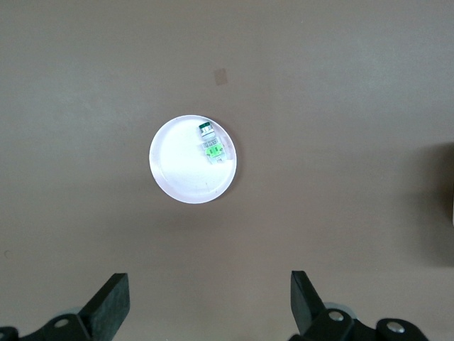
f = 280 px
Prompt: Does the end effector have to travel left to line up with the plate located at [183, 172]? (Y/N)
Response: Y

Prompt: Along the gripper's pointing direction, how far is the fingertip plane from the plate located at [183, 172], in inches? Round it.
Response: 17

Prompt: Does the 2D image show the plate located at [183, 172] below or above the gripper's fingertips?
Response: above

